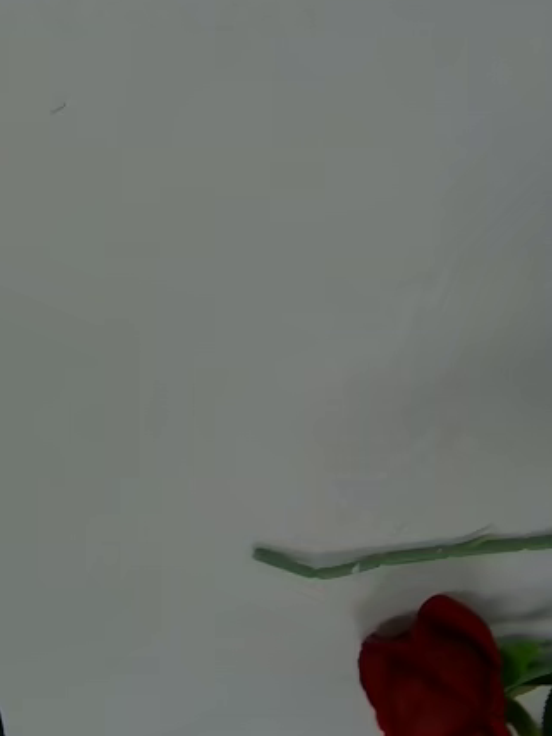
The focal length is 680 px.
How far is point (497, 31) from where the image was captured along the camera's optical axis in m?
0.207

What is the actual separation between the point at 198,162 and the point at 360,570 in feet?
0.658

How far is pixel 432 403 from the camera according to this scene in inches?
10.83

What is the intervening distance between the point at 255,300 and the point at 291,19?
97mm

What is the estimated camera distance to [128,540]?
32.7 centimetres

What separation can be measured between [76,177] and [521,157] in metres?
0.154

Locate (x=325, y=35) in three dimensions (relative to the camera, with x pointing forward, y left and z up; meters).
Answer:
(0.212, -0.016, 0.105)

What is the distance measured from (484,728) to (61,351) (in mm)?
241

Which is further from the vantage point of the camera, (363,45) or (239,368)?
(239,368)

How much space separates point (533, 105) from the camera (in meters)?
0.217

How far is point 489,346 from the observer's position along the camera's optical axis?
0.261m

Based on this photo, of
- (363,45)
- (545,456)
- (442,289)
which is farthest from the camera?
(545,456)

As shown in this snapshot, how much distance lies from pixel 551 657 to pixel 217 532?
187 millimetres

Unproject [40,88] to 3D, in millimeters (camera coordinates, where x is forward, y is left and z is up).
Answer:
(226, 79, 93)

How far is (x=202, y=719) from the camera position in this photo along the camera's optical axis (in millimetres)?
395

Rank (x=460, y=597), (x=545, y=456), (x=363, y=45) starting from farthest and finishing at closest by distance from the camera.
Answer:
(x=460, y=597) → (x=545, y=456) → (x=363, y=45)

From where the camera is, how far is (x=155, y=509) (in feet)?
1.034

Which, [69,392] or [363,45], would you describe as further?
[69,392]

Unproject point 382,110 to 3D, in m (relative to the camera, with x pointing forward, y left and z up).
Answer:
(0.221, -0.035, 0.085)

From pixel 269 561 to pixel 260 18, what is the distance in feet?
0.763

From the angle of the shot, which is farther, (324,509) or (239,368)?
(324,509)

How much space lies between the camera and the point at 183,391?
11.09 inches

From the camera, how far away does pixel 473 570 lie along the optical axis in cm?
31.9
